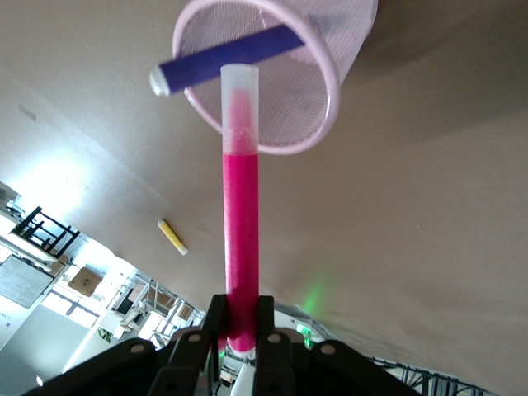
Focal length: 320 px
Q1. How long is the magenta-pink pen in reality?
a. 3.3 inches b. 5.0 inches
A1. b. 5.0 inches

Q2. In the real world, how wide is the magenta-pink pen?
A2. 0.6 inches

Q3. How far off is the magenta-pink pen from whoever took this picture?
a. 4.8 inches b. 3.4 inches
A3. a. 4.8 inches

